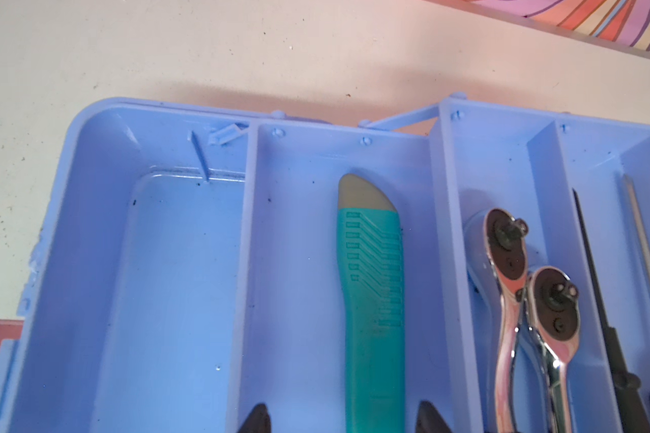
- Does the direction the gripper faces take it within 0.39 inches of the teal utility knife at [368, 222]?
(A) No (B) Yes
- A
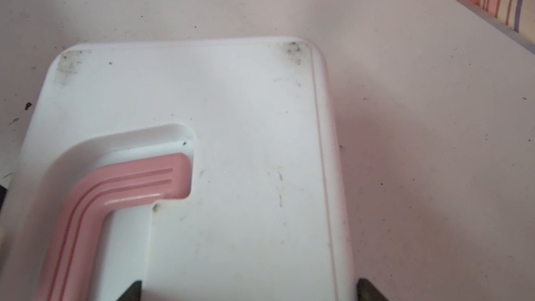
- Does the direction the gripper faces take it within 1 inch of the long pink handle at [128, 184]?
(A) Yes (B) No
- B
